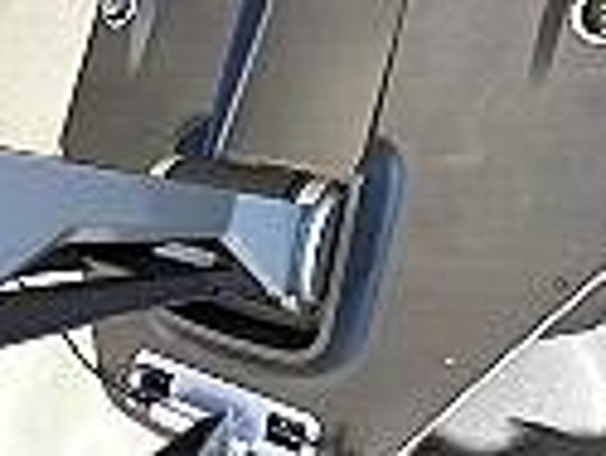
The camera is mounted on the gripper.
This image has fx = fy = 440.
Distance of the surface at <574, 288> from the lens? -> Its depth is about 34.4 centimetres.
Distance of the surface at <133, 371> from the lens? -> Its depth is about 49.2 centimetres.
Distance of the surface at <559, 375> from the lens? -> Its depth is about 60.3 centimetres.
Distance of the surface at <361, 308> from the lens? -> Its depth is about 39.0 centimetres.
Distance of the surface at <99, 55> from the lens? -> Its depth is about 57.2 centimetres.
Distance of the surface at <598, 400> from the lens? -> Its depth is about 58.6 centimetres.
